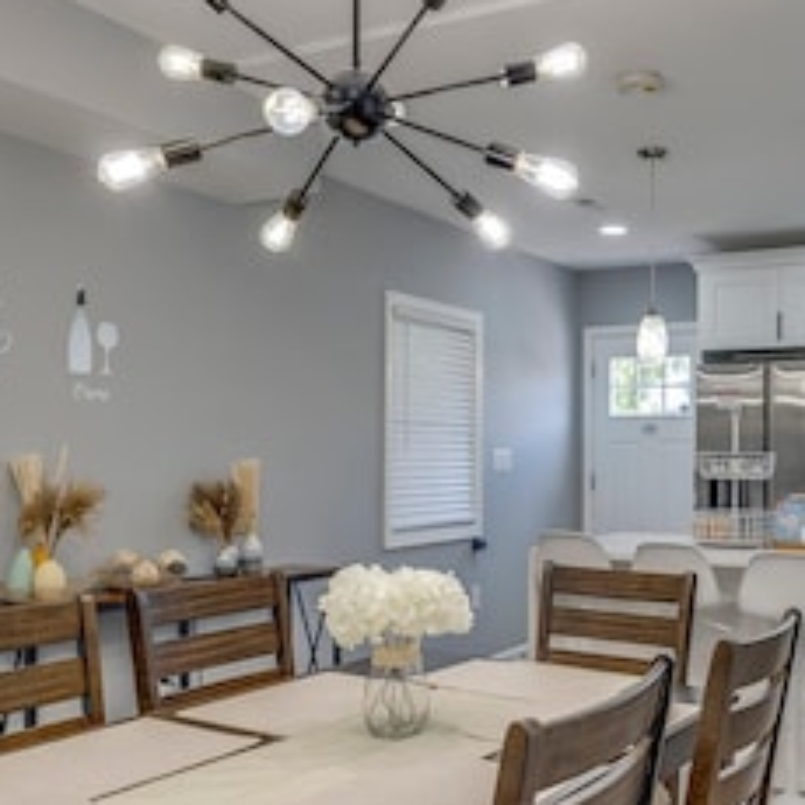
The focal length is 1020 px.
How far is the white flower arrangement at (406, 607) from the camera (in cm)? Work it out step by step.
Endpoints: (320, 611), (467, 592)
Physical size ≈ 29.2 cm
Size in the image = √((467 - 320)² + (611 - 592)²) = 148 px
Depth = focal length × physical size / size in the image = 1020 × 29.2 / 148 = 201.2 cm
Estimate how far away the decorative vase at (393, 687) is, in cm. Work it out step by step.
Endpoints: (397, 635), (396, 739)
Physical size ≈ 20.6 cm
Size in the image = √((397 - 396)² + (739 - 635)²) = 104 px
Depth = focal length × physical size / size in the image = 1020 × 20.6 / 104 = 202.0 cm
